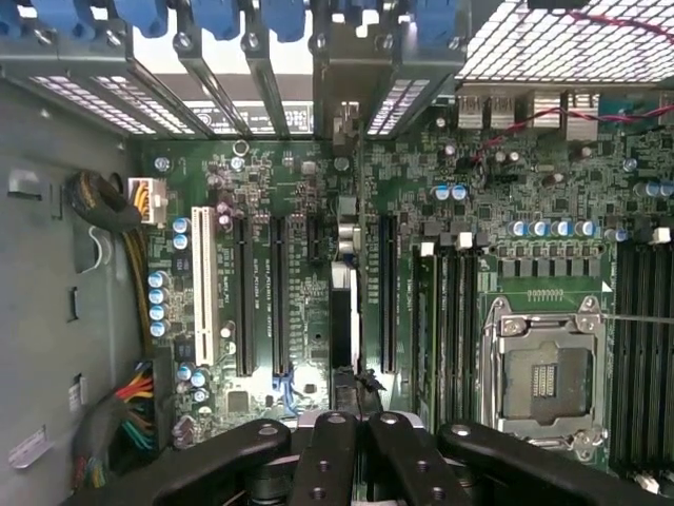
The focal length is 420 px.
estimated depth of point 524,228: 9.2 in
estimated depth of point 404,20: 4.9 in
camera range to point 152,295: 8.8 in
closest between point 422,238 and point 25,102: point 25,102
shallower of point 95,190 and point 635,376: point 95,190
